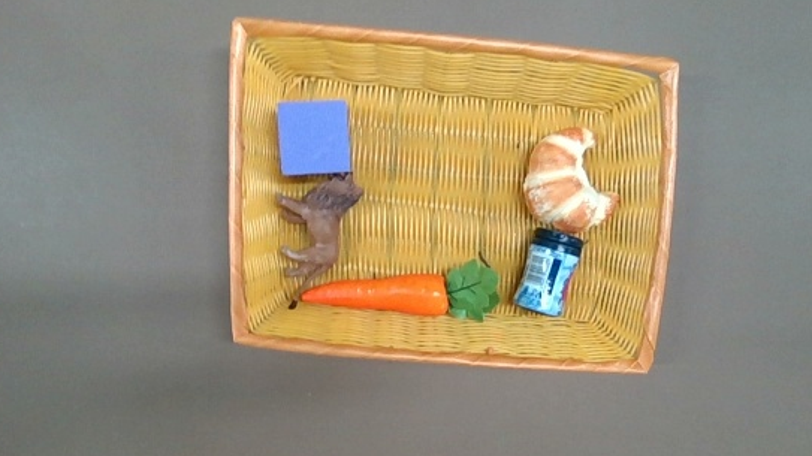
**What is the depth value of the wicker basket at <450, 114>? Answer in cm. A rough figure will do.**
56

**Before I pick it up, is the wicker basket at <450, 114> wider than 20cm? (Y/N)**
Y

